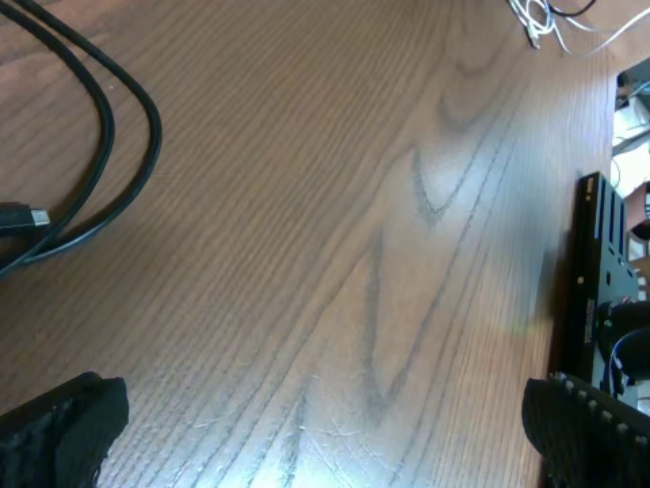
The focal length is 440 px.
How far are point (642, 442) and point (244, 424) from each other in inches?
6.52

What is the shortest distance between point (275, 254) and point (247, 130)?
7.2 cm

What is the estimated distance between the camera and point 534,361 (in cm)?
34.2

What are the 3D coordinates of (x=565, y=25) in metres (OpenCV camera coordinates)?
(0.335, -0.305, 0.606)

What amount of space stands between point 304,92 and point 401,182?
3.54 inches

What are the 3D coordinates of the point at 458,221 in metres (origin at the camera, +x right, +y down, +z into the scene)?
(0.102, -0.017, 0.335)

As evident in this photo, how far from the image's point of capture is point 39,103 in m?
0.187

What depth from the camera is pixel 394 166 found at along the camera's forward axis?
12.18 inches

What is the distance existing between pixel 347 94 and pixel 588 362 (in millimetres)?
275

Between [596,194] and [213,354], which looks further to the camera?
[596,194]

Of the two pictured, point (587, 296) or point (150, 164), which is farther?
point (587, 296)

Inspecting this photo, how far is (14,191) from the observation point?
0.173 meters

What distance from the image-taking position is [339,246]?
260 millimetres

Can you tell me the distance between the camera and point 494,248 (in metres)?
0.353

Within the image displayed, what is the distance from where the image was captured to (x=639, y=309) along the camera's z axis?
1.143ft

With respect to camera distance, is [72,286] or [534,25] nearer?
[72,286]

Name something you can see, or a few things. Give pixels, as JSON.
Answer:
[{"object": "black cable", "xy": [109, 129]}]

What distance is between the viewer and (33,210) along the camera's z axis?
17.2 cm
